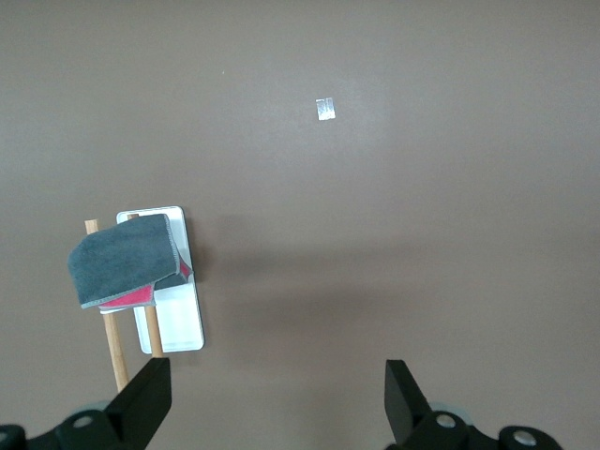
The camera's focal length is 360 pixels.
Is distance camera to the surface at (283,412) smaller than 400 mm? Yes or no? no
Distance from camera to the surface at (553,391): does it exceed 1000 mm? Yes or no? no
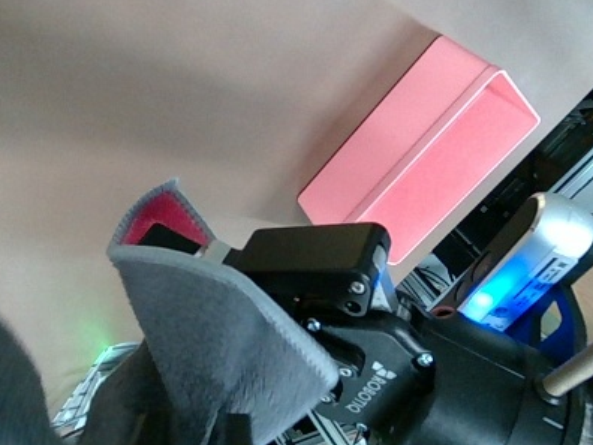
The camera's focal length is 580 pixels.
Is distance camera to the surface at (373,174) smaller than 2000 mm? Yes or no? yes
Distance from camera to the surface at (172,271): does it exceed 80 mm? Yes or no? yes
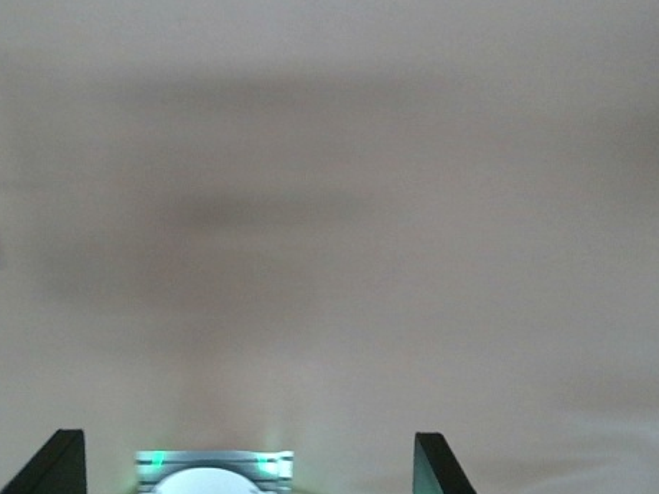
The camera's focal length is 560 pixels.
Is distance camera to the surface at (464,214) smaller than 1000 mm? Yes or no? yes
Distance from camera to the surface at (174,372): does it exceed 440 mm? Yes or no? yes
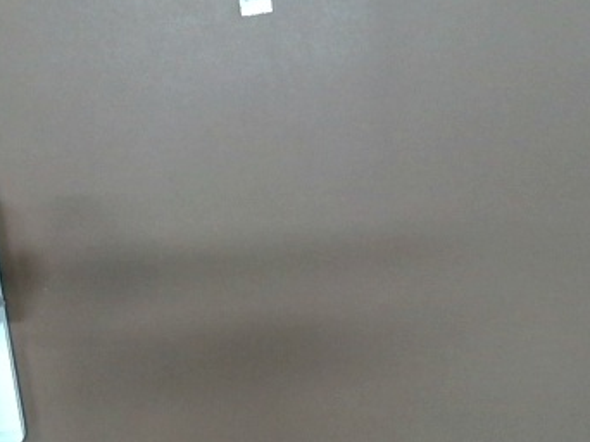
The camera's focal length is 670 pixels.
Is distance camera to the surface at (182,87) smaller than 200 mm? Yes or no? no
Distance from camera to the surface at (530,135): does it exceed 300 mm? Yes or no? yes
